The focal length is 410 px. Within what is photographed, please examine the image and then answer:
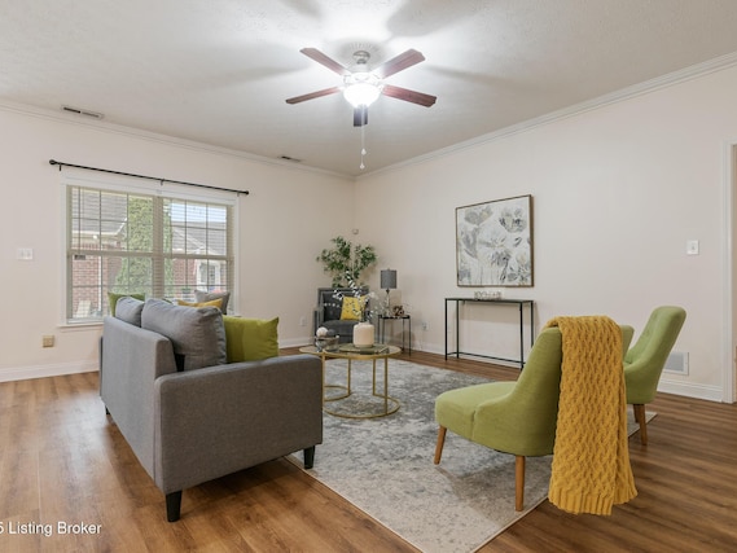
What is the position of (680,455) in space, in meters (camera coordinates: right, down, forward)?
(1.81, 1.04, 2.39)

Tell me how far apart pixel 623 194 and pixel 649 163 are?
0.33 meters

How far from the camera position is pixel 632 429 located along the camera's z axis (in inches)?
110

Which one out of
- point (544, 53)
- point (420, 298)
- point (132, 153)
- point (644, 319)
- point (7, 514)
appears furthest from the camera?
point (420, 298)

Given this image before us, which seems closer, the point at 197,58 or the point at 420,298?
the point at 197,58

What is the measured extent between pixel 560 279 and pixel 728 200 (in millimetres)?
1546

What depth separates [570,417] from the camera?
1618 millimetres

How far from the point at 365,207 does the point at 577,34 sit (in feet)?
14.0

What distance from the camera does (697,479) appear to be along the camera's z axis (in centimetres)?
209

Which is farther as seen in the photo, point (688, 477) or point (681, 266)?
point (681, 266)

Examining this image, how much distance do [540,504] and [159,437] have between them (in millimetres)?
1695

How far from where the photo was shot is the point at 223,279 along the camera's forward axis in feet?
18.8

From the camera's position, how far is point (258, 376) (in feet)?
6.51

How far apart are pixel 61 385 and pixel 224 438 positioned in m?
3.22

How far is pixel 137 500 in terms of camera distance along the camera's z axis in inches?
75.8

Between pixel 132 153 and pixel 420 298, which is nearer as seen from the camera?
pixel 132 153

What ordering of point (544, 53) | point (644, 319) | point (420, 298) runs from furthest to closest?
point (420, 298) → point (644, 319) → point (544, 53)

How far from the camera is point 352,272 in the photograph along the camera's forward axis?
22.0ft

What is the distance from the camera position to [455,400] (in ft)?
6.95

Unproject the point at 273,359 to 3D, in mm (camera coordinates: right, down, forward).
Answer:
(-484, 425, 2116)

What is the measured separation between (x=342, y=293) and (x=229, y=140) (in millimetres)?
2577

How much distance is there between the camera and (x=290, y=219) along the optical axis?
633 centimetres

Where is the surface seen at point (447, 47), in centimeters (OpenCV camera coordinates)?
(61, -176, 316)
